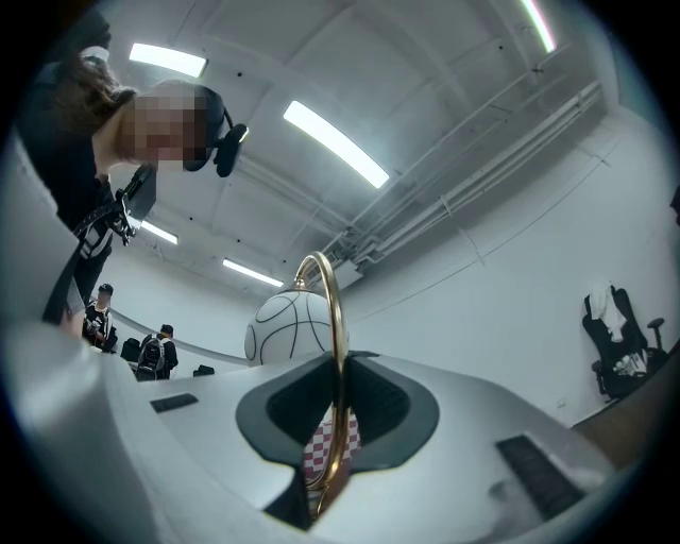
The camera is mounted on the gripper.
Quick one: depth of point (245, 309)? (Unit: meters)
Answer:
That's 3.5 m.
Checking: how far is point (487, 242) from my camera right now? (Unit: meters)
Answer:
1.5 m from the camera.
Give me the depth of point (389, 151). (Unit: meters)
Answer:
Roughly 1.9 m from the viewpoint.
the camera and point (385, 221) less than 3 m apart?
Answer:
yep
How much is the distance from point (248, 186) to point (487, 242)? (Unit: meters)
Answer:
Straight line: 3.4 m.
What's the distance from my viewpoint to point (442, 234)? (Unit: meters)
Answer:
The camera is 2.1 m from point (442, 234).
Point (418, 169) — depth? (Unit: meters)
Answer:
It's about 2.0 m away.
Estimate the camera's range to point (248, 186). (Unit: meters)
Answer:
Point (248, 186) sits about 2.1 m away.
